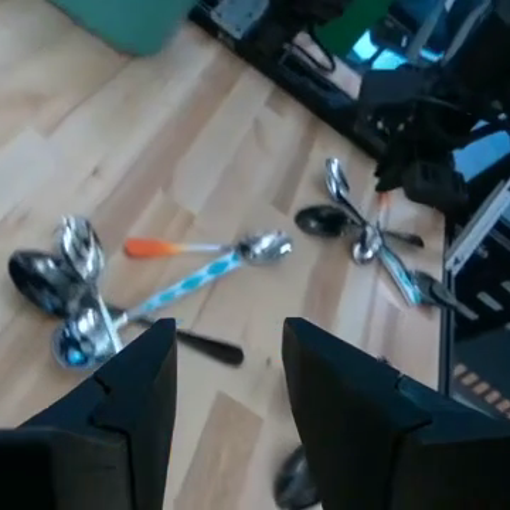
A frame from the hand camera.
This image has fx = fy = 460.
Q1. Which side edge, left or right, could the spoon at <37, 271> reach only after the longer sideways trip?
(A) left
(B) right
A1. B

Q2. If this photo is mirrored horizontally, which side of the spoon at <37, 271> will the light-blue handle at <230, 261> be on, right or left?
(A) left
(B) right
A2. A

